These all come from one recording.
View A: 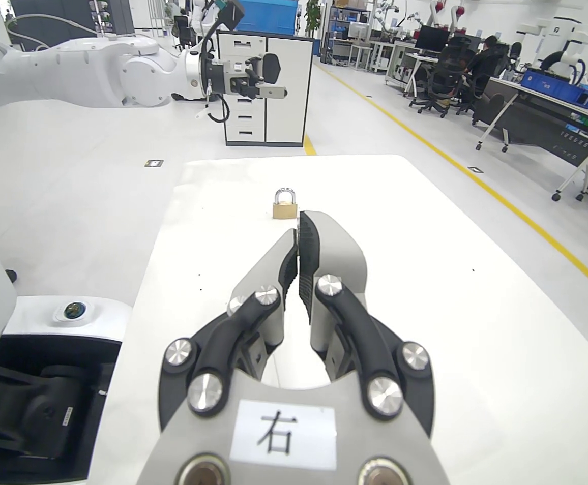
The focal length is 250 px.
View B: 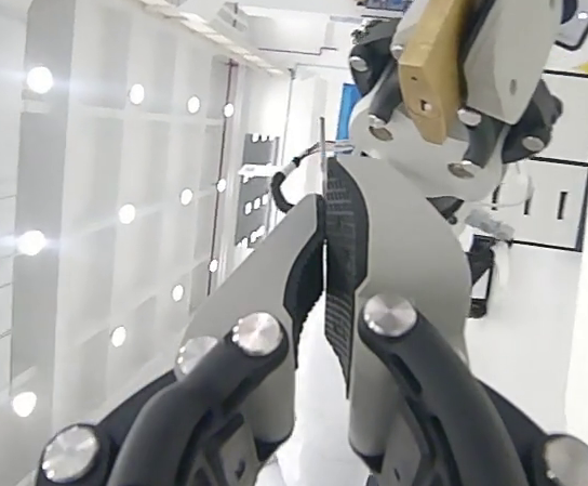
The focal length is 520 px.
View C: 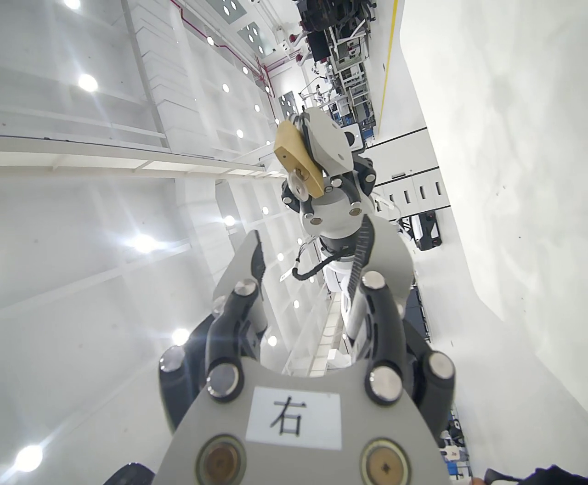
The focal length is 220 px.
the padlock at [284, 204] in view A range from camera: 43.5 cm
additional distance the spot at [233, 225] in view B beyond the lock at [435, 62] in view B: 681.8 cm
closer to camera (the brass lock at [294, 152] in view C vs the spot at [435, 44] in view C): the brass lock at [294, 152] in view C
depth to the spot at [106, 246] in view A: 125.6 cm
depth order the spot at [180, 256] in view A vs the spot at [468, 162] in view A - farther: the spot at [468, 162] in view A
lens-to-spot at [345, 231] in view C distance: 24.4 cm
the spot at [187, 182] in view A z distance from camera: 53.5 cm
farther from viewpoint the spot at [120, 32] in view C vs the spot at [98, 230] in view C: the spot at [120, 32] in view C
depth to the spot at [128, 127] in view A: 240.4 cm
